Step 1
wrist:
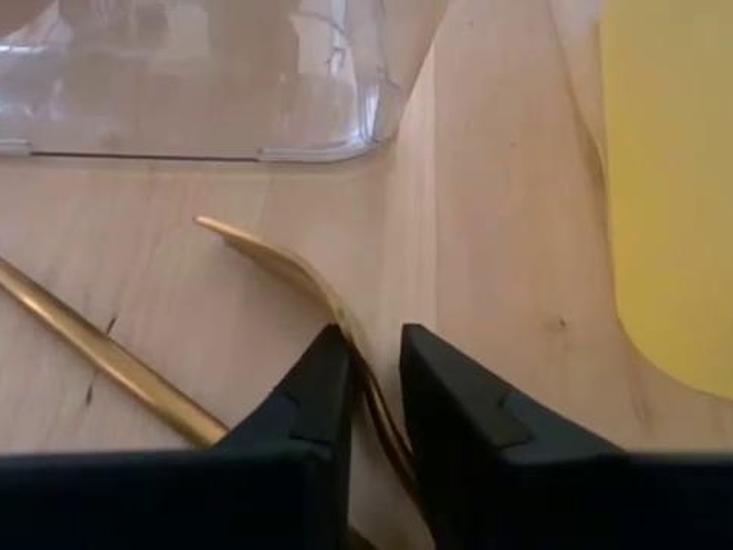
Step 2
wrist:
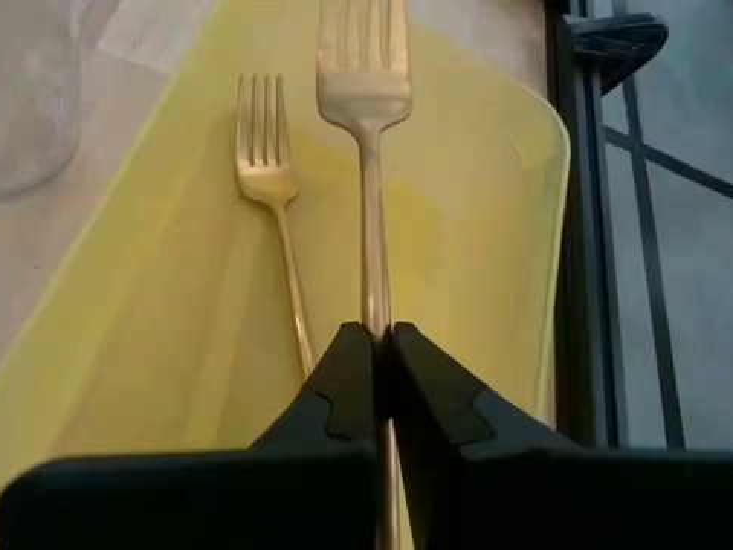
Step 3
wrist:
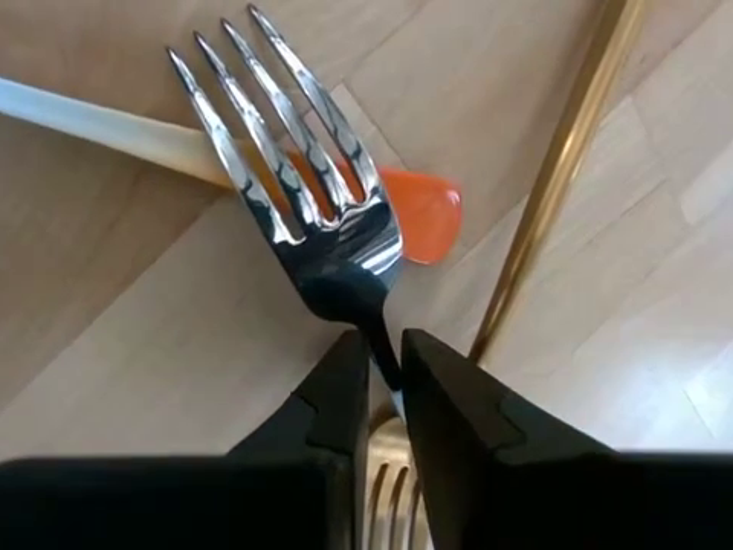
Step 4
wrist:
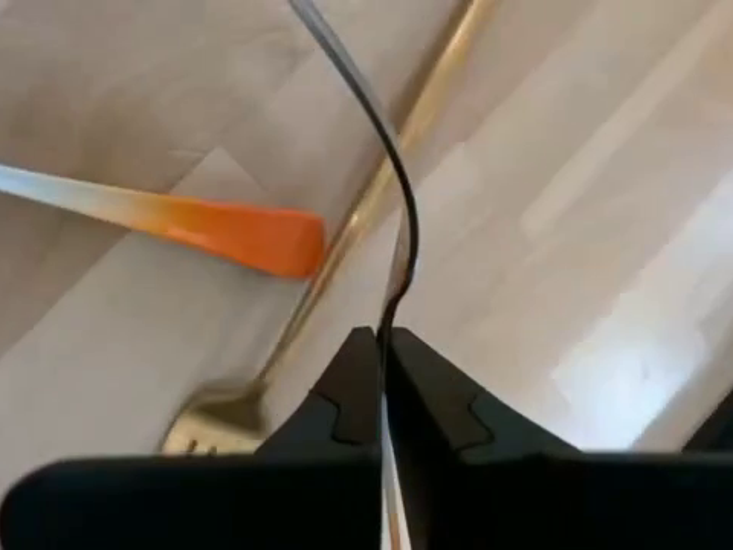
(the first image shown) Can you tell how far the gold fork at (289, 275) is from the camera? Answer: About 4.5 in.
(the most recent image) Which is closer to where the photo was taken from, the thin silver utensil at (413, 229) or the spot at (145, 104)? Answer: The spot at (145, 104).
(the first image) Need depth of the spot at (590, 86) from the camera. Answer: About 6.7 in.
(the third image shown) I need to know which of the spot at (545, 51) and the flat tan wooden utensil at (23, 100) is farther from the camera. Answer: The spot at (545, 51).
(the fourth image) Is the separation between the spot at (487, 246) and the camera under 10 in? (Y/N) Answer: Y.
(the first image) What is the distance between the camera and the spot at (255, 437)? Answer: About 2.3 in.
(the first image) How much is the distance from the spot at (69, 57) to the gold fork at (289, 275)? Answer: About 3.8 in.
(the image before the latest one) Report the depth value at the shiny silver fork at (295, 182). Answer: About 3.2 in.
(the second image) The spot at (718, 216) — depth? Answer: About 75.0 in.
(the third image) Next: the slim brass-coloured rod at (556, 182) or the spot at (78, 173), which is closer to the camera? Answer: The spot at (78, 173).
